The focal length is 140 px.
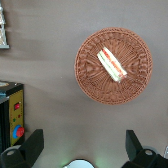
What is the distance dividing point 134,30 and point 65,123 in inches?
19.91

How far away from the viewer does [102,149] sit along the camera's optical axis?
67.7 centimetres

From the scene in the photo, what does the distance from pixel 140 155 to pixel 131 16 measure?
0.54 meters

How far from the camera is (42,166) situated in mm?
753

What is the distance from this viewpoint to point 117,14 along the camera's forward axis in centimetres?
52.6

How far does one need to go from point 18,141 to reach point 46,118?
0.540ft

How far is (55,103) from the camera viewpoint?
0.65 metres

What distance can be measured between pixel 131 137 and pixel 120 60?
0.46 metres

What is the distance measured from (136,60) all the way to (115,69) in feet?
0.45

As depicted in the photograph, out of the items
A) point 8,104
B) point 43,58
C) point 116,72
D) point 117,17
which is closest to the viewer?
point 116,72

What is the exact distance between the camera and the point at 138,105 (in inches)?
23.56

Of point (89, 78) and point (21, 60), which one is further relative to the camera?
point (21, 60)

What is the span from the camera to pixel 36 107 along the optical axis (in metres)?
0.67

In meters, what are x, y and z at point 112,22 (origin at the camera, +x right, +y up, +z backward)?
(0.111, 0.237, -0.535)

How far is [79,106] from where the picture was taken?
2.097 ft

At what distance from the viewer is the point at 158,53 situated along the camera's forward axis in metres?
0.54

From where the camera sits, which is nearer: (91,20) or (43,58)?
(91,20)

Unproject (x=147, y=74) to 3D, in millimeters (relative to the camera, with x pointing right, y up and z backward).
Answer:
(240, 36, -509)

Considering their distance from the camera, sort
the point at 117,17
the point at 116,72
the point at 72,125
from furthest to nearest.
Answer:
the point at 72,125 > the point at 117,17 > the point at 116,72

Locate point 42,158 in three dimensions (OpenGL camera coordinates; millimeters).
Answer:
(-216, -391, -740)

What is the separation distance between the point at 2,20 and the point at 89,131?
1.932 ft

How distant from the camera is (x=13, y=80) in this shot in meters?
0.65

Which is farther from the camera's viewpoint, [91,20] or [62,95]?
[62,95]
